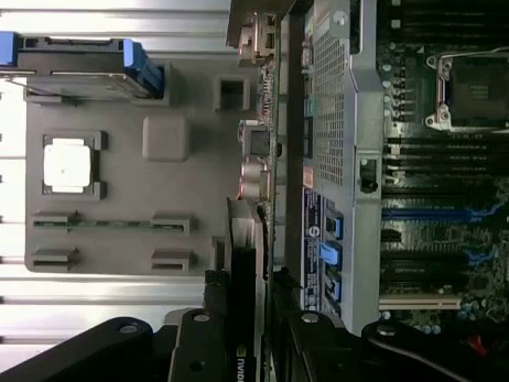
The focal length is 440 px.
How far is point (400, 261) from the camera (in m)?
0.409
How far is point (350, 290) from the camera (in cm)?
25.8
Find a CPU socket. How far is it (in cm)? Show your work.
Position in the image: (479, 84)
Edges: (475, 131), (477, 53)
Apparent size = sqrt((477 - 475)^2 + (131 - 53)^2) = 78 px
Physical size: about 7.3 cm
Distance from the camera = focal length * physical size / apparent size = 440 * 7.3 / 78 = 41.2 cm
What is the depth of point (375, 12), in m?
0.268
